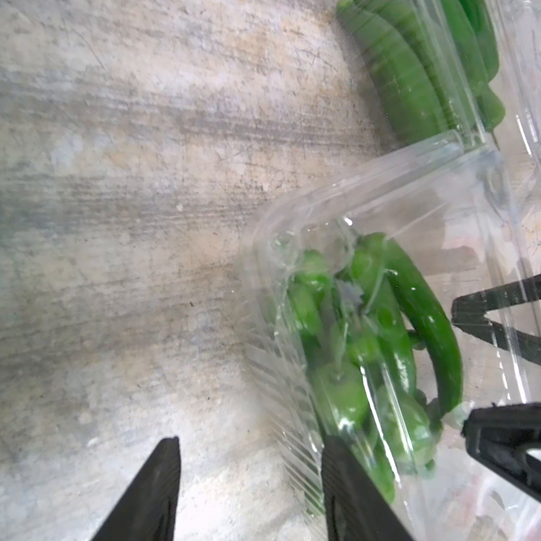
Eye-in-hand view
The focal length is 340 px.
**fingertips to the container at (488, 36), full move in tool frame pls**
Right: 14.1 cm, up: 11.1 cm, forward: 17.7 cm

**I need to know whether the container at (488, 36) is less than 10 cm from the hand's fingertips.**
No

